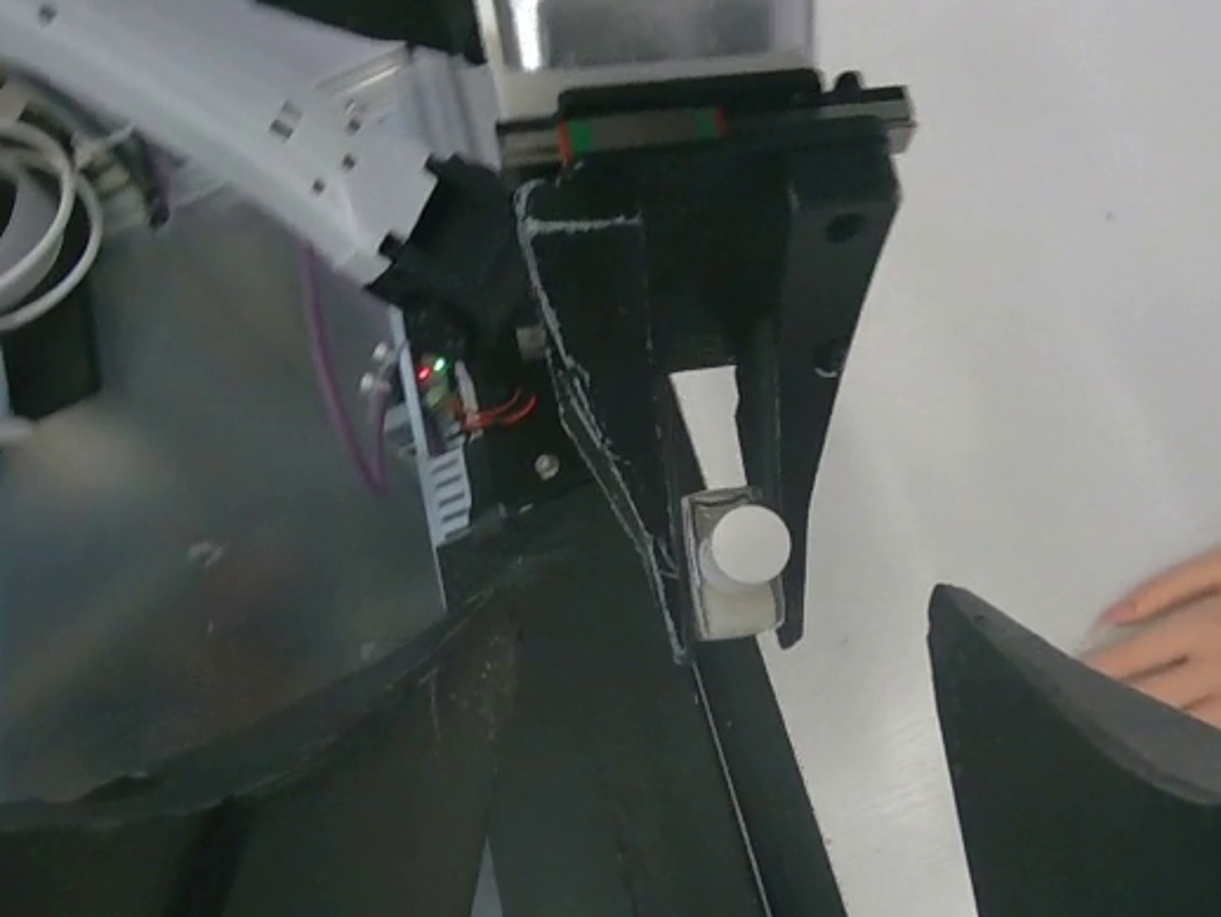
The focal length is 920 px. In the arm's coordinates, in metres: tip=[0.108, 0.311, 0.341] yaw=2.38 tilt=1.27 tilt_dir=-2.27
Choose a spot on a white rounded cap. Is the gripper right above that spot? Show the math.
White rounded cap: at (746, 550)
Where the gripper would land: (866, 781)
Offset right in the image ≈ -0.002 m
Offset up in the image ≈ 0.021 m
Image right, in the arm's axes = (cos(yaw), sin(yaw)) = (cos(2.38), sin(2.38)) = (-0.724, 0.690)
Image up, in the arm's axes = (-sin(yaw), cos(yaw)) = (-0.690, -0.724)
Move = offset right × image right + offset up × image up = -0.002 × (-0.724, 0.690) + 0.021 × (-0.690, -0.724) = (-0.013, -0.017) m
Target = tip + move = (0.108, 0.311) + (-0.013, -0.017) = (0.095, 0.294) m
Length of the move = √((-0.013)² + (-0.017)²) = 0.021 m
Lined up (within 0.02 m)? 0.021 ≥ 0.02, so no
